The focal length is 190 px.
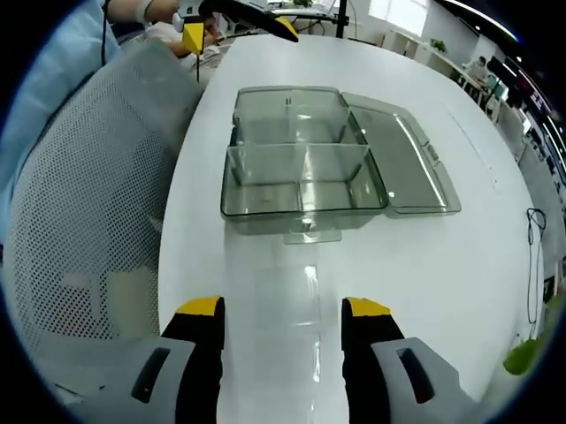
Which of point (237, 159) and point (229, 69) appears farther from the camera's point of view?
point (229, 69)

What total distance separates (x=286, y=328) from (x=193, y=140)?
0.228 meters

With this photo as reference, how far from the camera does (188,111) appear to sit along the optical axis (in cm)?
23.8

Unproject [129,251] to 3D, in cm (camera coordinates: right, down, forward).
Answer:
(-15.8, 3.6, 14.2)

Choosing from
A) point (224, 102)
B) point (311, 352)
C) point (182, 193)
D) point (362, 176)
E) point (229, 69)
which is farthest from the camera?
point (229, 69)

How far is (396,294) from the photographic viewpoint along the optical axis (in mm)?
134

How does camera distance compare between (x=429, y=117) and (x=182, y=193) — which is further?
(x=429, y=117)

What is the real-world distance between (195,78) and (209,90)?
41 mm

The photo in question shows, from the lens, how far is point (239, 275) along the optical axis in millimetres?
142

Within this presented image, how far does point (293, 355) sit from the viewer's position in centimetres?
11.6

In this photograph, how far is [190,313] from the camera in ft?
0.253

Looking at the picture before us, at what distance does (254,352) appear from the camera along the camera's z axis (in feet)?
0.383

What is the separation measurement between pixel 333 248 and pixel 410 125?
0.650 ft

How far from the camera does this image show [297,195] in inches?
6.64

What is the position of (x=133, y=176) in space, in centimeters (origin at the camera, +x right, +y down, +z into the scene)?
(-19.4, -5.1, 18.1)

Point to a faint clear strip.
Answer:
(287, 296)

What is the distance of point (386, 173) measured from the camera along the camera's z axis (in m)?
0.151

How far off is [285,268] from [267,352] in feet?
0.237
